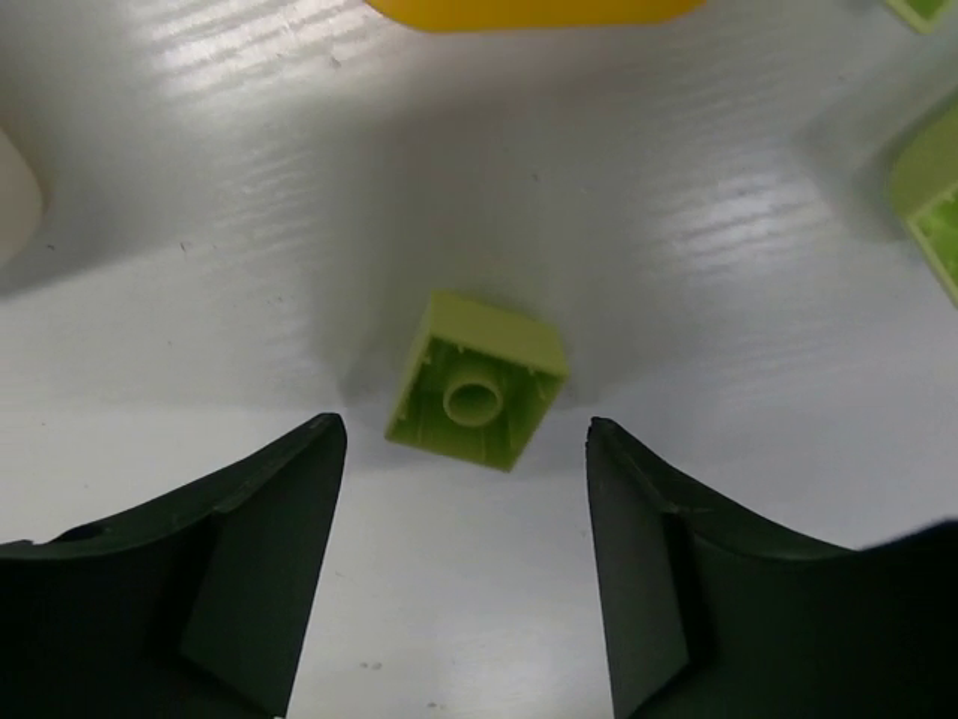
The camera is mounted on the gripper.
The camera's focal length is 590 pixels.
What is the lateral distance, with direction, from the gripper tips to the lime green brick located at x=487, y=370?
Answer: right 0.8 cm
